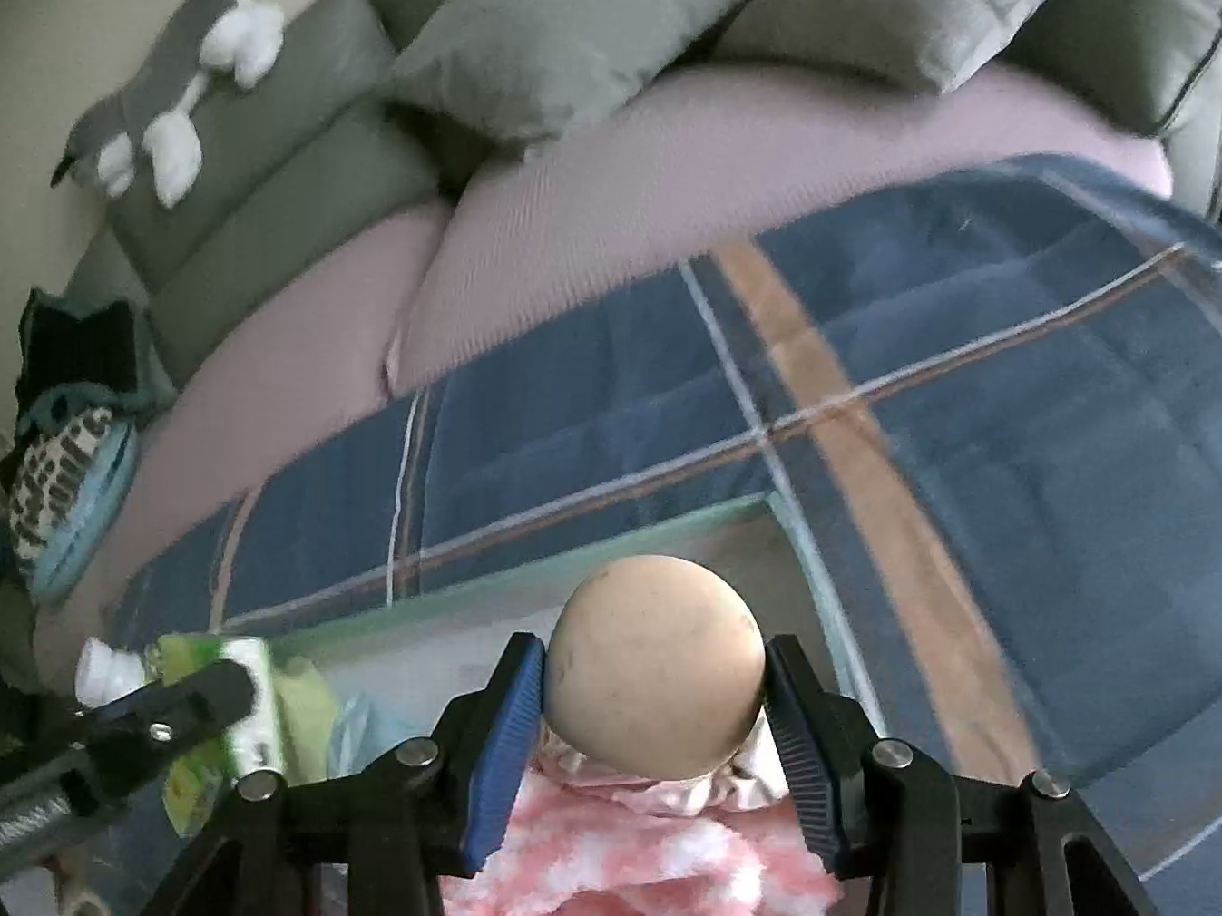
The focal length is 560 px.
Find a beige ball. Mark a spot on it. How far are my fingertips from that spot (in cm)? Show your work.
Where the fingertips would meet: pixel (650, 653), depth ≈ 12.9 cm
Beige ball: pixel (654, 660), depth ≈ 10.8 cm
Forward = object depth − fingertip depth = 10.8 − 12.9 = -2.1 cm
Right of the fingertips ≈ 0.1 cm
Down from the fingertips ≈ -0.5 cm
Total distance = √(forward² + right² + down²) = √((-2.1)² + 0.1² + (-0.5)²) = 2.2 cm
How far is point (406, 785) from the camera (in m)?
0.07
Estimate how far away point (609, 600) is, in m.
0.11
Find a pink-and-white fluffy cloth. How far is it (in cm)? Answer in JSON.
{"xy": [624, 893], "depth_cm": 13.1}
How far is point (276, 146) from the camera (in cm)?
67.8
